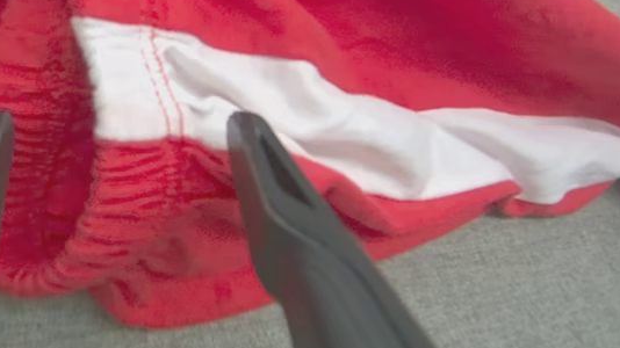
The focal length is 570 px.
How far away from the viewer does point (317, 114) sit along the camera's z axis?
0.130 meters

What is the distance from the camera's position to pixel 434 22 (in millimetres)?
176

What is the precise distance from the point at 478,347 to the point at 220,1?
13.8 cm

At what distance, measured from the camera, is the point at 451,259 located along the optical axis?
0.206 m

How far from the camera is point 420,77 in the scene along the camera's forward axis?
7.28 inches

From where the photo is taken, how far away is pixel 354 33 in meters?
0.166

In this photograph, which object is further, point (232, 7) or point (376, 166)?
point (376, 166)

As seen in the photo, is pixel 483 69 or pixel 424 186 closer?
pixel 424 186

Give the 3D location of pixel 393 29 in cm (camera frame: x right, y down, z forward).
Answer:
(2.3, -4.2, 17.3)

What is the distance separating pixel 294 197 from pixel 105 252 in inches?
1.41

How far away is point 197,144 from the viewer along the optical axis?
0.105 meters

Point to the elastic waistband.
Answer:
(93, 198)

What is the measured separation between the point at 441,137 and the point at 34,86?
0.399 feet

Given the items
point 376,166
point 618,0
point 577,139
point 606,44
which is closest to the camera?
point 376,166

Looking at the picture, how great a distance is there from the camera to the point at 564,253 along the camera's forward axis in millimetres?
240

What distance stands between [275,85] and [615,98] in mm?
139

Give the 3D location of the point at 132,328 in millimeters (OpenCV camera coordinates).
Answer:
(-42, 38, 139)

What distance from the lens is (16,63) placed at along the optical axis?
0.321ft
